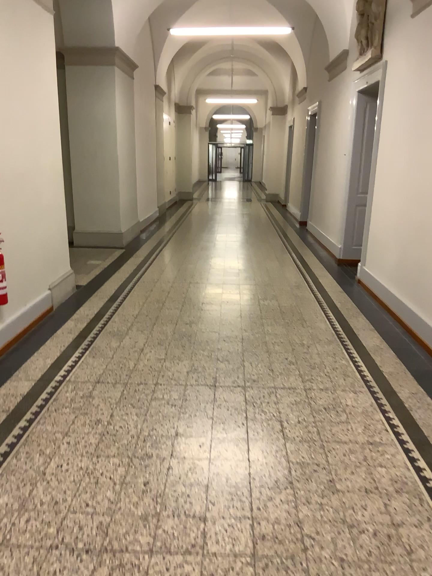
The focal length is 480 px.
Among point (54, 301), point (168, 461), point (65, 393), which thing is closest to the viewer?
point (168, 461)

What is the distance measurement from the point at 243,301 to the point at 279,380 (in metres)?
1.73

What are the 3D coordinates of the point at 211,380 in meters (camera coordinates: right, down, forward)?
(-0.02, 0.68, 3.29)

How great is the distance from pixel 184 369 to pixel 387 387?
140cm

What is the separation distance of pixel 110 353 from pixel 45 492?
5.14 ft

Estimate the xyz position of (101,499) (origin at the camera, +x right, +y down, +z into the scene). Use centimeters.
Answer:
(-51, 97, 214)

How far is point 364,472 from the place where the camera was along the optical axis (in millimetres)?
2357

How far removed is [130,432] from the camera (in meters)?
2.66

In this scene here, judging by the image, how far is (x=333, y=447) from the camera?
101 inches

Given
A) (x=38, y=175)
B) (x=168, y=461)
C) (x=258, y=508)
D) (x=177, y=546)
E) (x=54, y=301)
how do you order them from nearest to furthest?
1. (x=177, y=546)
2. (x=258, y=508)
3. (x=168, y=461)
4. (x=38, y=175)
5. (x=54, y=301)

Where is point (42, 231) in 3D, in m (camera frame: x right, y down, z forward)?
(-1.59, -0.46, 4.43)

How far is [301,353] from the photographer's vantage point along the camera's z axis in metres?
3.78

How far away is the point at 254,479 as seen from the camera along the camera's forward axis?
7.52ft

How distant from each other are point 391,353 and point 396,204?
1704 millimetres

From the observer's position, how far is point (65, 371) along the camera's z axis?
11.0 feet

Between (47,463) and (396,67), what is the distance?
14.9ft

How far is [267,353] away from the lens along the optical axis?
12.3 feet

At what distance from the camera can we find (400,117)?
4648mm

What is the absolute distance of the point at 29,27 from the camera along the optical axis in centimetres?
413

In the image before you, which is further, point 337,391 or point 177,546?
point 337,391

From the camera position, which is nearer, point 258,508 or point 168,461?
point 258,508

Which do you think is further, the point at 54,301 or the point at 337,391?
the point at 54,301

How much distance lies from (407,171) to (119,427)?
141 inches
